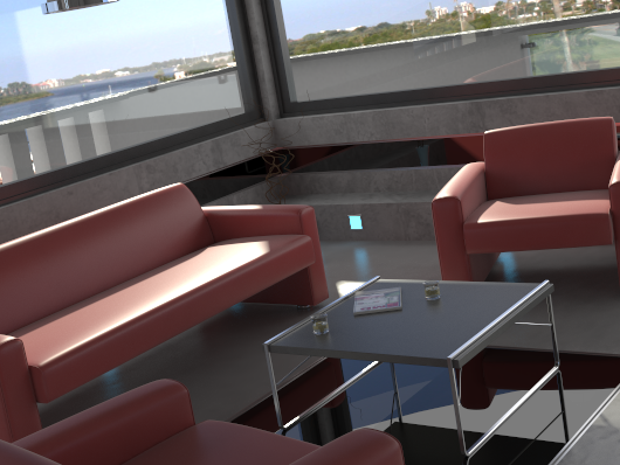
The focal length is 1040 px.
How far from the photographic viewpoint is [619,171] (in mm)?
5975

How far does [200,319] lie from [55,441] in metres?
2.23

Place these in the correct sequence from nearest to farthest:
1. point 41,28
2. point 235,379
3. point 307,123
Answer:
point 235,379 < point 41,28 < point 307,123

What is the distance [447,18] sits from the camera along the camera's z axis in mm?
7939

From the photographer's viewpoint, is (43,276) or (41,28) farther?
(41,28)

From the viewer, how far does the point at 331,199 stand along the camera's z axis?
28.0 ft

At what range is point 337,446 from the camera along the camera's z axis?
9.75ft

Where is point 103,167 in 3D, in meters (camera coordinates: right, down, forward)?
(-1.49, -0.47, 7.40)

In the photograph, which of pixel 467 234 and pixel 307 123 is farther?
pixel 307 123

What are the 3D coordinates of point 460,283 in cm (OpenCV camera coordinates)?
(74, 25, 522)

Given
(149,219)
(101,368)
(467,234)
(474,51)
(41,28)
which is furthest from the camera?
(474,51)

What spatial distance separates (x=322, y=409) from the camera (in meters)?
5.03

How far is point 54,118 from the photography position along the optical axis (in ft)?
23.3

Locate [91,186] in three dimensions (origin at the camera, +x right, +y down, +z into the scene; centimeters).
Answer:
(-153, -32, 718)

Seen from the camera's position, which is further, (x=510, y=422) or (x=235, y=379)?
(x=235, y=379)

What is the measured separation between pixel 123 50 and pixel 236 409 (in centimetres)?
348

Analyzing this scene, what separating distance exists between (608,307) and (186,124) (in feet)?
12.3

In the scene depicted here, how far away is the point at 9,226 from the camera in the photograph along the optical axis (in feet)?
21.6

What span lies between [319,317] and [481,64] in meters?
3.69

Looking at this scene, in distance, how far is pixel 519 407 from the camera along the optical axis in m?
4.72

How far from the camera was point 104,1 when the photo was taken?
4.92 meters

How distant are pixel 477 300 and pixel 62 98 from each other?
360cm

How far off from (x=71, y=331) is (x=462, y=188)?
2.50 m
